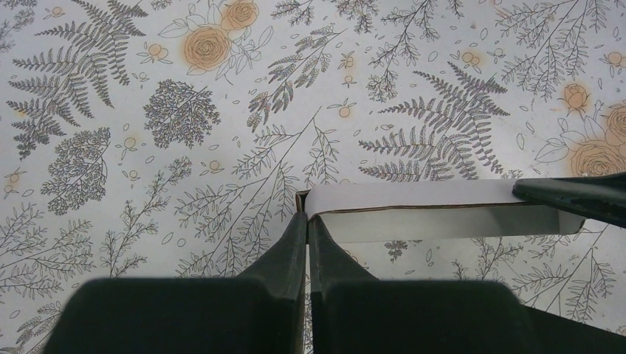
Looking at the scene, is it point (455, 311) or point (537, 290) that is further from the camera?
point (537, 290)

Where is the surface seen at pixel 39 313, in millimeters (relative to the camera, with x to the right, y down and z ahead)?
(-201, 97, 230)

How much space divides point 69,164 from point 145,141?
0.06 meters

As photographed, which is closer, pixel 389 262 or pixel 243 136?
pixel 389 262

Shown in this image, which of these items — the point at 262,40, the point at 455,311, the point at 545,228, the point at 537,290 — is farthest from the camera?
the point at 262,40

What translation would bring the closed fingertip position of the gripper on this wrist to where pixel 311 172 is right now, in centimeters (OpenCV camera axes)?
(0.0, -2.5, 8.9)

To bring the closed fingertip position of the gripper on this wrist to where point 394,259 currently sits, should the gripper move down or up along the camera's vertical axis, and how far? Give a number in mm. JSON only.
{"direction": "down", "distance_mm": 38}

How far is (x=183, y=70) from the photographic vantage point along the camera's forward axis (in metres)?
0.26

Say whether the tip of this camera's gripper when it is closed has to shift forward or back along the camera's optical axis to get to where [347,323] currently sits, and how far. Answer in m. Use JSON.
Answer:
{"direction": "back", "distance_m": 0.117}

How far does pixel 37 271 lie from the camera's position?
0.23m

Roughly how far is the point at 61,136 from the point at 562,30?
0.41 metres

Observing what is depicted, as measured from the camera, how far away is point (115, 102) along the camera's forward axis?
256mm

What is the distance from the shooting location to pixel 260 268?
0.08m

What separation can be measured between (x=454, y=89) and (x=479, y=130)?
3.7 cm

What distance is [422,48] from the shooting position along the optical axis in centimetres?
25.1

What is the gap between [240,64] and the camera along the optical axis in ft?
0.84

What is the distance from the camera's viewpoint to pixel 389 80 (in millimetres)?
247

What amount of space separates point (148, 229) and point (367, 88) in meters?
0.20

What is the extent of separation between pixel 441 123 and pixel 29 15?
14.21 inches

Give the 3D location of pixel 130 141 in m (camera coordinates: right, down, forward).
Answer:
(-0.146, -0.030, 0.250)

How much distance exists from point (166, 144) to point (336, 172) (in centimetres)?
13.5

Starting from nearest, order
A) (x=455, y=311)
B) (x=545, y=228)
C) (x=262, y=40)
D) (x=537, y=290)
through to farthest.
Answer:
1. (x=455, y=311)
2. (x=545, y=228)
3. (x=537, y=290)
4. (x=262, y=40)

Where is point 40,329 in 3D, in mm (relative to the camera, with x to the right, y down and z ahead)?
(-198, 108, 228)

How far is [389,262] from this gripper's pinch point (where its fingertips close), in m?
0.10

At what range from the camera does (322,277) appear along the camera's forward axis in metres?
0.08

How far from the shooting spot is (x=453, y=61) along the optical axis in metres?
0.25
